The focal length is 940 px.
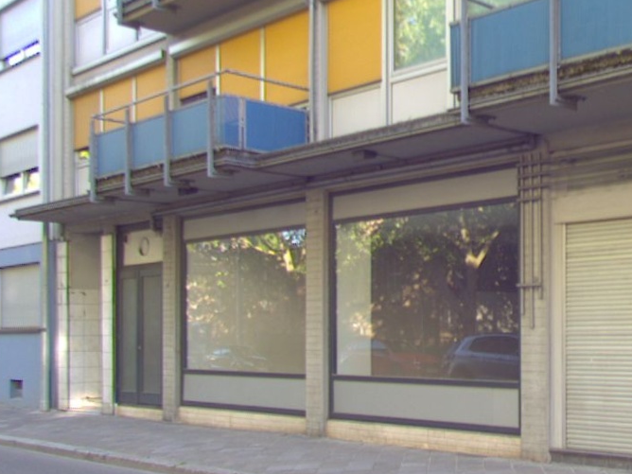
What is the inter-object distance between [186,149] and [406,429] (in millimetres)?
4828

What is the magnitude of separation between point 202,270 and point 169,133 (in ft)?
11.5

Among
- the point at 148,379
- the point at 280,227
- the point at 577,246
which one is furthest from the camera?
the point at 148,379

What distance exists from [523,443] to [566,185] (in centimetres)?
284

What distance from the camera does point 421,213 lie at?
1189 centimetres

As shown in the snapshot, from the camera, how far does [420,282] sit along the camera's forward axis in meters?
19.9

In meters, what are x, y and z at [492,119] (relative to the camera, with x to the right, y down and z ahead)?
(1.81, -1.16, 9.57)

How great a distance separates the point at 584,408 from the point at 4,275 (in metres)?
16.1

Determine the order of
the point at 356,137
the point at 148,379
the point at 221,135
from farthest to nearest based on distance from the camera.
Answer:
the point at 148,379 → the point at 221,135 → the point at 356,137

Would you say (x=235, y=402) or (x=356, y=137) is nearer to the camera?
(x=356, y=137)

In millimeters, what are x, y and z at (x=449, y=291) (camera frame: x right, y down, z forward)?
(2923, 1140, 20368)

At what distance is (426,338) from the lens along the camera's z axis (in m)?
19.9

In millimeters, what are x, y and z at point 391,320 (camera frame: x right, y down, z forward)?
(1567, 1644, 19307)

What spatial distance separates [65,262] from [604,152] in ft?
42.2

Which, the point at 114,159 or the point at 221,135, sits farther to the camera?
the point at 114,159

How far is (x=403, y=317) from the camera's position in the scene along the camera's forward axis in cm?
1951

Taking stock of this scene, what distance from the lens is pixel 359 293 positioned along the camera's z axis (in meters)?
13.6

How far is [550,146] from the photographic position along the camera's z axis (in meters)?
10.2

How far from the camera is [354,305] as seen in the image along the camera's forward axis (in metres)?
13.6

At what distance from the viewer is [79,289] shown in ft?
65.1

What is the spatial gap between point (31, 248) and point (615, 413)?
583 inches

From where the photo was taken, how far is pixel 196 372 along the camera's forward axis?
651 inches

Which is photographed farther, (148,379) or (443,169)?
(148,379)
